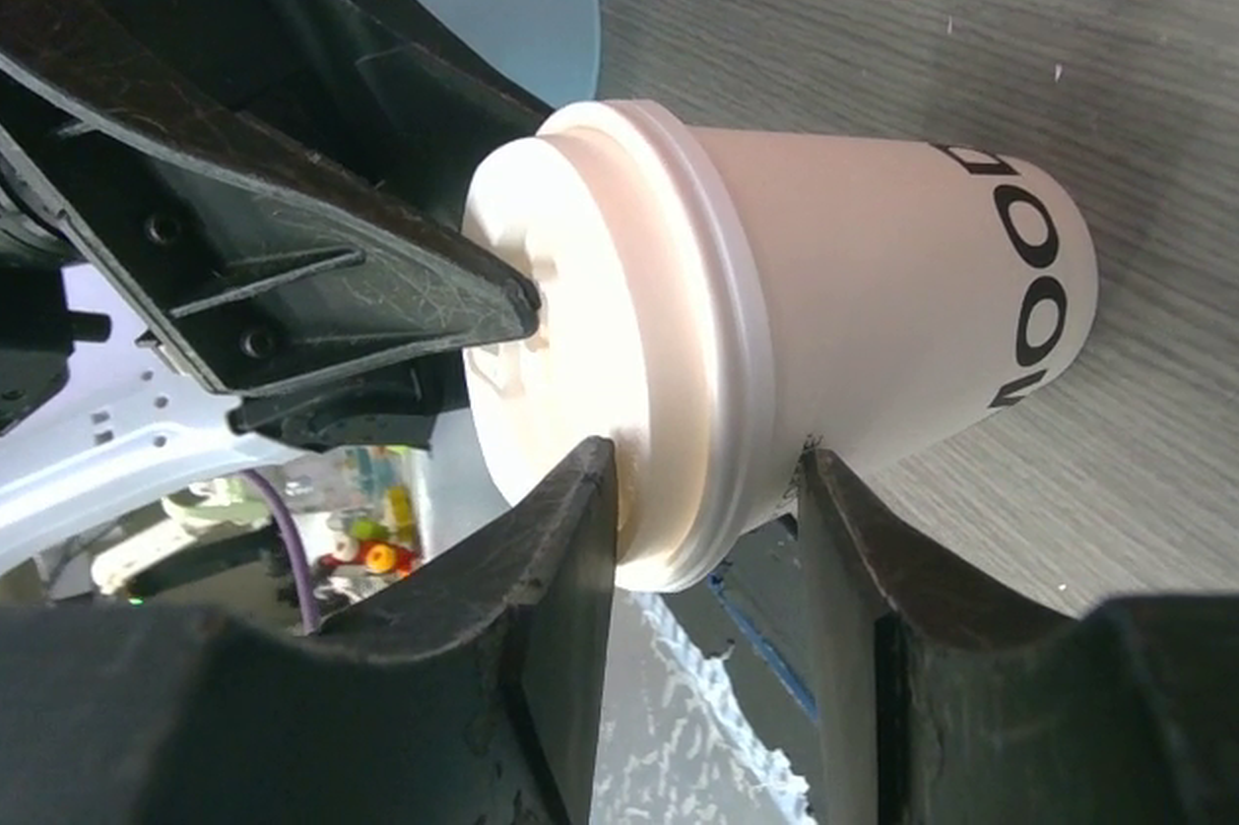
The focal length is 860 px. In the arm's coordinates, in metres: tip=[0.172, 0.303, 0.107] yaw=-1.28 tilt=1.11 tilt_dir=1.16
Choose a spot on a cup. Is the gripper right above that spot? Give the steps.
Cup: pixel (816, 292)
Going straight down, the gripper lands at: (1011, 393)
Gap right in the image ≈ 0.014 m (measured parallel to the ground, though from here the point appears left of the landing spot)
Gap up in the image ≈ 0.031 m
Image right, in the arm's axes = (cos(yaw), sin(yaw)) = (cos(-1.28), sin(-1.28)) = (0.287, -0.958)
Image up, in the arm's axes = (-sin(yaw), cos(yaw)) = (0.958, 0.287)
Move = gap right · image right + gap up · image up = 0.014 · (0.287, -0.958) + 0.031 · (0.958, 0.287) = (0.034, -0.005) m
New position = tip + move = (0.172, 0.303) + (0.034, -0.005) = (0.206, 0.298) m
Distance to move = √(0.034² + (-0.005)²) = 0.034 m
Lined up (within 0.02 m)? 0.034 ≥ 0.02, so no
